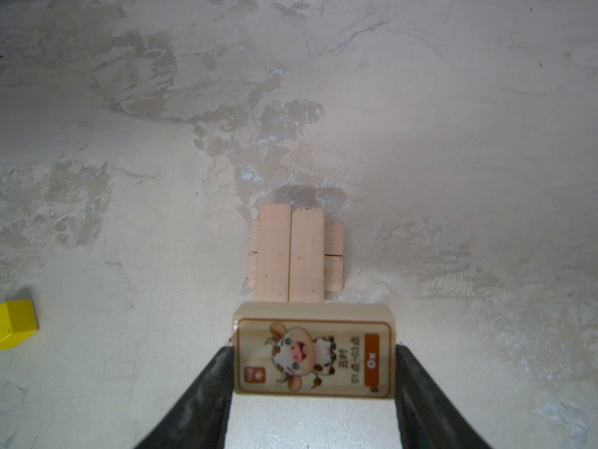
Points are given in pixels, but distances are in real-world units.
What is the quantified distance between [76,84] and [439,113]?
37.9cm

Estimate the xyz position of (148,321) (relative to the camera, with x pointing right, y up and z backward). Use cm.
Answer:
(-12.6, -7.7, -22.3)

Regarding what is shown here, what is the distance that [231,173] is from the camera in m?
0.238

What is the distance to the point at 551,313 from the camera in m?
0.174

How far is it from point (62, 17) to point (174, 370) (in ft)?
1.318

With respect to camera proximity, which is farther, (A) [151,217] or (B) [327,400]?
(A) [151,217]

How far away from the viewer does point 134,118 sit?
268mm

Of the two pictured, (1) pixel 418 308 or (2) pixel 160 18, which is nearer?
(1) pixel 418 308

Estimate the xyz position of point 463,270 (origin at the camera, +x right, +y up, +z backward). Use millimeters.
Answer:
(128, -33, -189)

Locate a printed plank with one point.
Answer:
(311, 361)

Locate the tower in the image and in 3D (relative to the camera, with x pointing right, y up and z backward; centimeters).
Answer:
[290,257], at (-0.6, -2.2, -18.4)

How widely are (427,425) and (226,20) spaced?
349 mm

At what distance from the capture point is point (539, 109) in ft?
0.665

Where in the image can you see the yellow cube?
(6, 324)

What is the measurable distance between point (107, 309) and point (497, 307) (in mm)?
318

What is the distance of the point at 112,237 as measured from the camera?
0.245 m

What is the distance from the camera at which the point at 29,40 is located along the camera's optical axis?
1.039ft

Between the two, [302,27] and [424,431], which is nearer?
[424,431]

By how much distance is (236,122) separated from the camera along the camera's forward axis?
0.248 m

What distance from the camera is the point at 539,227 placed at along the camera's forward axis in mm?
186
